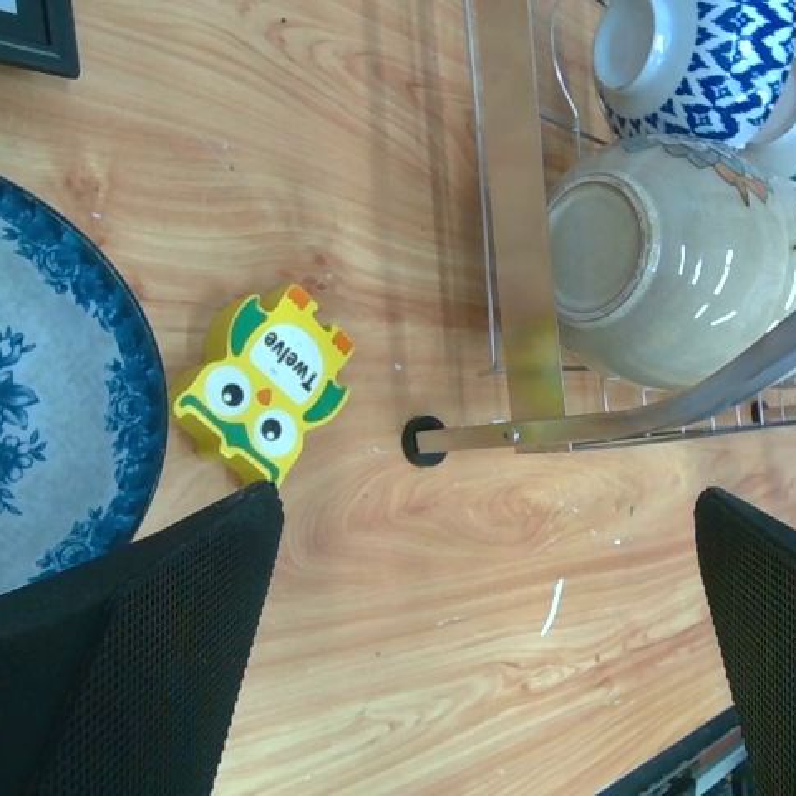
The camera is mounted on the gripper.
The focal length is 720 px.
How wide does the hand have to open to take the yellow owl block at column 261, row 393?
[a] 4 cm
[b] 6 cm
b
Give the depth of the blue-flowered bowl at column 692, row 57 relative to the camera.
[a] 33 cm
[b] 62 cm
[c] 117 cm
a
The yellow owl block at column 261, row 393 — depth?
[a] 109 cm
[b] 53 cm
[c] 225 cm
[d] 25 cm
d
